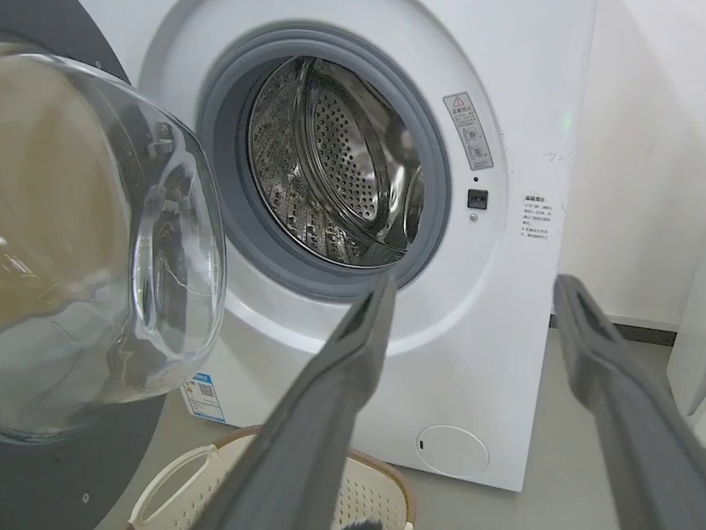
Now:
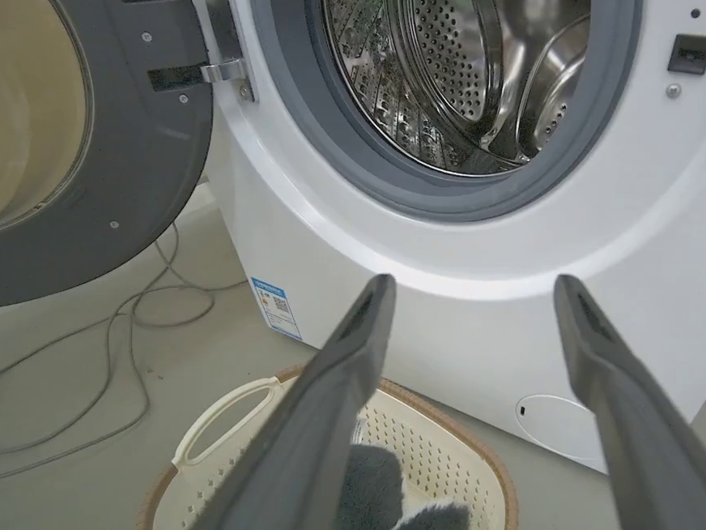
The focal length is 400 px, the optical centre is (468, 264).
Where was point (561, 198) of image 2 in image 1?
[424, 280]
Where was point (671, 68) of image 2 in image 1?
[469, 206]
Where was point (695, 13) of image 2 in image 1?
[476, 179]
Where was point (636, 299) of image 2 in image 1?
[478, 340]
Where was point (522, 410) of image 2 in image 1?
[421, 444]
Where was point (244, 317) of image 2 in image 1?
[168, 410]
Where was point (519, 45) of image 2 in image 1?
[399, 166]
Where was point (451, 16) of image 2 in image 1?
[346, 145]
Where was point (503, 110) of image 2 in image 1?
[393, 209]
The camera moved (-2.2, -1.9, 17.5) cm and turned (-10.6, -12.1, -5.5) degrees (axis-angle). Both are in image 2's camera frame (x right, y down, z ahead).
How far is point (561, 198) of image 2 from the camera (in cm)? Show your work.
In image 1: (424, 280)
Lens distortion: small
With the camera's turn undone = (424, 280) rotated by (10.6, 12.1, 5.5) degrees = (511, 205)
Parallax in x = 511 - 561 = -50 px
Pixels from centre = 511 - 468 = 43 px
Depth = (focal length × move right - pixels from centre × move ahead) / parallax = (400 × (-2.2) - 43 × 17.5) / (-50) = (-880 - 752.5) / (-50) = -1632.5 / (-50) = 32.6 cm
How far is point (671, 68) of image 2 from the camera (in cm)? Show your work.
In image 1: (469, 206)
Lens distortion: small
With the camera's turn undone = (469, 206) rotated by (10.6, 12.1, 5.5) degrees = (567, 129)
Parallax in x = 567 - 671 = -104 px
Pixels from centre = 567 - 468 = 99 px
Depth = (focal length × move right - pixels from centre × move ahead) / parallax = (400 × (-2.2) - 99 × 17.5) / (-104) = (-880 - 1732.5) / (-104) = -2612.5 / (-104) = 25.1 cm
